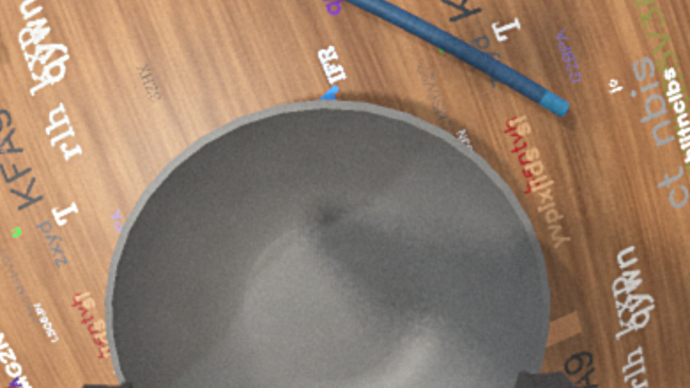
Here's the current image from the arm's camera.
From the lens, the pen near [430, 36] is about 23.2cm away.
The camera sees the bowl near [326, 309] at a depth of 25.0cm.
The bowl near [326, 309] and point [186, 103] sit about 10.6cm from each other.
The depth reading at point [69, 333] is 25.3cm.
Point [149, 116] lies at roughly 24.0cm from the camera.
